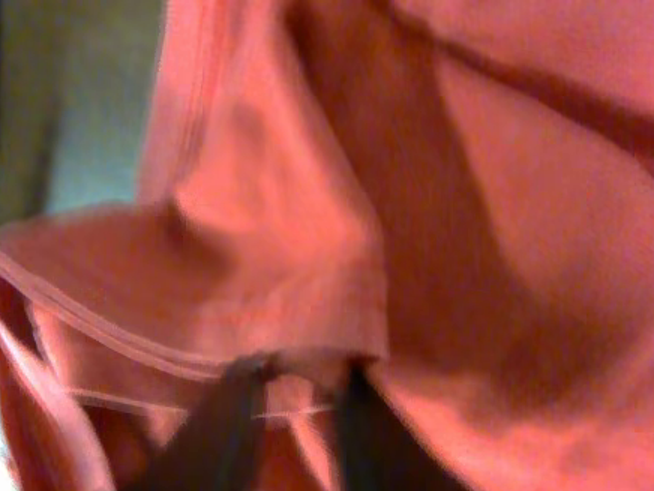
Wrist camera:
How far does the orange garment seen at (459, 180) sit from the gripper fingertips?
2.7 in
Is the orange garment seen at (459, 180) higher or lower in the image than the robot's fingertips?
higher
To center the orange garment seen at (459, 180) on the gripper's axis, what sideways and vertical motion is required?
right 1.5 in and up 1.7 in
